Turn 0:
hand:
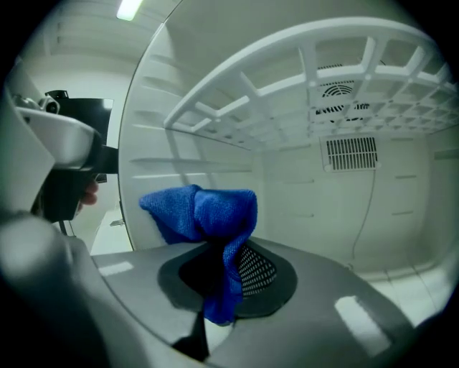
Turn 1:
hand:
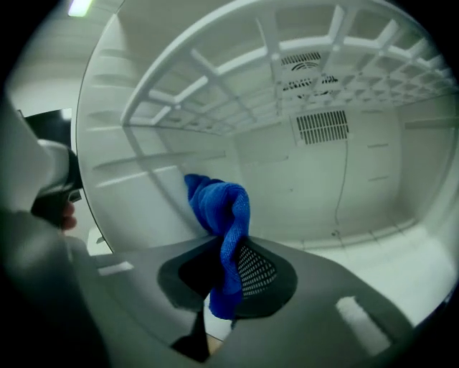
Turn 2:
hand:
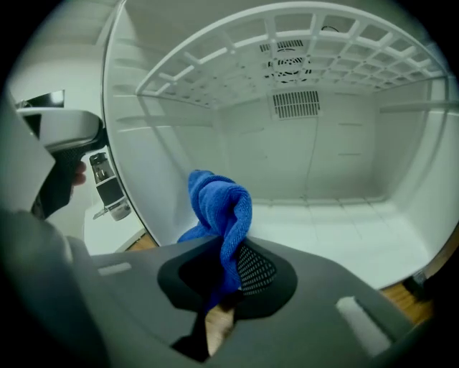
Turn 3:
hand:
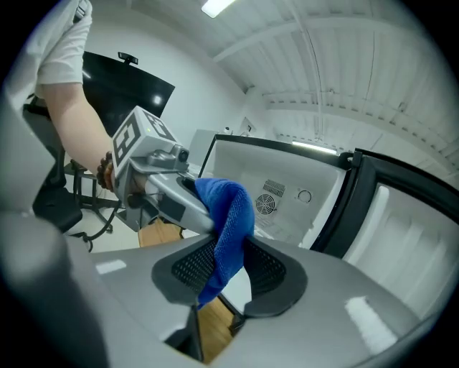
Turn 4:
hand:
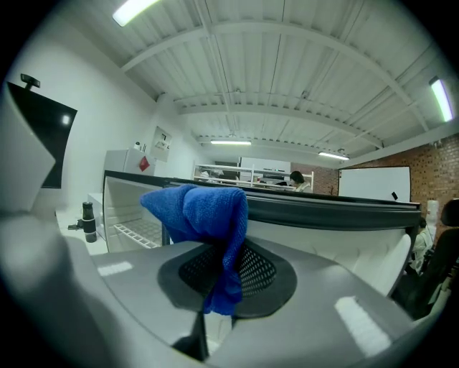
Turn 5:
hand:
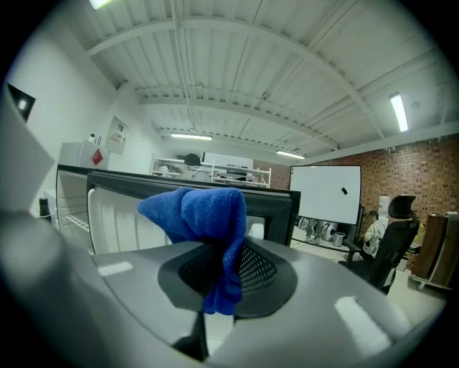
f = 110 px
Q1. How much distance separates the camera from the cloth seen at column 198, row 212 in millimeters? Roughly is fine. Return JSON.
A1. {"result_mm": 81}

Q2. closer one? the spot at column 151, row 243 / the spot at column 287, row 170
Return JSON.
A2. {"result": "spot at column 151, row 243"}

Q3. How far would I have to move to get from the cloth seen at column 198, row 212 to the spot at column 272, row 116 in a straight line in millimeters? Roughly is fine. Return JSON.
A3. {"result_mm": 2698}

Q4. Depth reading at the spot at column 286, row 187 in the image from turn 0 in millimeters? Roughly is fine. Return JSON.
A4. {"result_mm": 186}

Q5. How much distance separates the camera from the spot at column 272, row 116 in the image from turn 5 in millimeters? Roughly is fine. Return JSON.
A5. {"result_mm": 2129}

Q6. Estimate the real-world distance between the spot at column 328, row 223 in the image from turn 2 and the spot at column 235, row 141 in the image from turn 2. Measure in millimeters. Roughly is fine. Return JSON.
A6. {"result_mm": 233}

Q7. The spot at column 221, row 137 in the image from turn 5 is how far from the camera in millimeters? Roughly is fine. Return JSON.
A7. {"result_mm": 3375}

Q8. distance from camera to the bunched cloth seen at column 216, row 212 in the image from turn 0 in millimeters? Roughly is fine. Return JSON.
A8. {"result_mm": 82}

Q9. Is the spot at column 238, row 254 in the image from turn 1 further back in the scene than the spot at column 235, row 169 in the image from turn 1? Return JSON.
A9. {"result": false}

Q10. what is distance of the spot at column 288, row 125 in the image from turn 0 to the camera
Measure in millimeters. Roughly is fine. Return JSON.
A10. {"result_mm": 99}

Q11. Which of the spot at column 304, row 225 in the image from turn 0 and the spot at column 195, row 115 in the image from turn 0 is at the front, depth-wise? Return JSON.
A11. {"result": "spot at column 195, row 115 in the image from turn 0"}

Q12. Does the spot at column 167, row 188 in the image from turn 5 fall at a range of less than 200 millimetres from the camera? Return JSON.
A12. {"result": true}

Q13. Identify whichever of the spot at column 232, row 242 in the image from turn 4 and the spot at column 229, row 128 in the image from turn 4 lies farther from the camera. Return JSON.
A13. {"result": "spot at column 229, row 128 in the image from turn 4"}

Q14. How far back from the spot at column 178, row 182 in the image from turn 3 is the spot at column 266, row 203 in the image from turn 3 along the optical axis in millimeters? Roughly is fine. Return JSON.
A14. {"result_mm": 301}

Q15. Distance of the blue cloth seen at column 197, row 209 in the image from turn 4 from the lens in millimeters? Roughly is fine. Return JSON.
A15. {"result_mm": 82}

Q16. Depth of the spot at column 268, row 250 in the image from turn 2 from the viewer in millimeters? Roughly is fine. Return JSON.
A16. {"result_mm": 71}

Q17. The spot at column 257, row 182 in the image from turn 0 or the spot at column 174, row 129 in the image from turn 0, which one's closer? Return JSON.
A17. {"result": "spot at column 174, row 129 in the image from turn 0"}

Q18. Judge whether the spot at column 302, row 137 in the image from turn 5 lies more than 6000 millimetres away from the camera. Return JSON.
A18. {"result": false}

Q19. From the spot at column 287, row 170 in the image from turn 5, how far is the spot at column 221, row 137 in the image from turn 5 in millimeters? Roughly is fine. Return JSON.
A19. {"result_mm": 2728}

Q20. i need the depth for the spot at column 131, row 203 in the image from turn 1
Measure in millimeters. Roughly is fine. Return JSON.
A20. {"result_mm": 61}

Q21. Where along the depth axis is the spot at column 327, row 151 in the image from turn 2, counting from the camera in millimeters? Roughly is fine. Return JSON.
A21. {"result_mm": 174}

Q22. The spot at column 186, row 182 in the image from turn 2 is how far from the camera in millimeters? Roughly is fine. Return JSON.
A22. {"result_mm": 157}

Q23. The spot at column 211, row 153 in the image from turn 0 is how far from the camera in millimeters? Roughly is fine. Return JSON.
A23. {"result_mm": 123}

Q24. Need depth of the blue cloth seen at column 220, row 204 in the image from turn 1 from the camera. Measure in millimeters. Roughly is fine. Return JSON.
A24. {"result_mm": 92}

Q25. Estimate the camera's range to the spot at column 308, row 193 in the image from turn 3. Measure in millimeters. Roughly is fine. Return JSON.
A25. {"result_mm": 332}

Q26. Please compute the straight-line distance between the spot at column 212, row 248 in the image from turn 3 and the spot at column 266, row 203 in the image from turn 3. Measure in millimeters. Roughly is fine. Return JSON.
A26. {"result_mm": 365}

